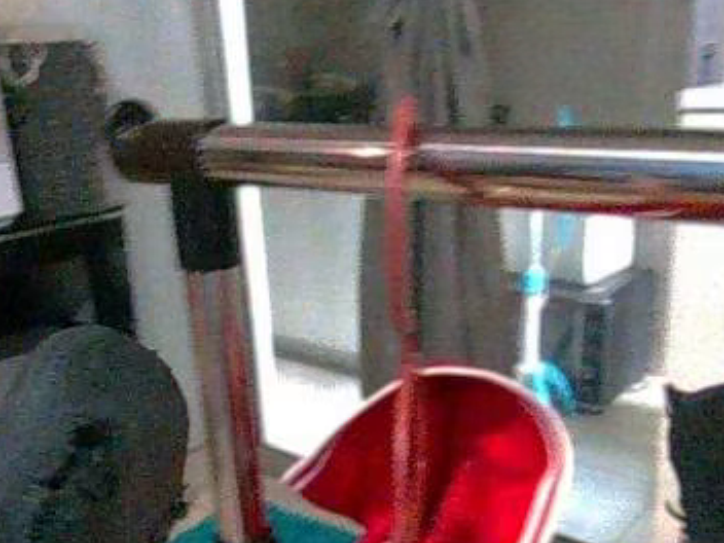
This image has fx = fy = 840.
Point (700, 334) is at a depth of 0.737m.
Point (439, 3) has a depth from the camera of 1.192m.
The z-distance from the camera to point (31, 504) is 0.065m.
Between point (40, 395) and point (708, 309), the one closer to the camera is point (40, 395).
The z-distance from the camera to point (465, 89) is 1.189m.
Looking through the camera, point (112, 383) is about 0.085m away.
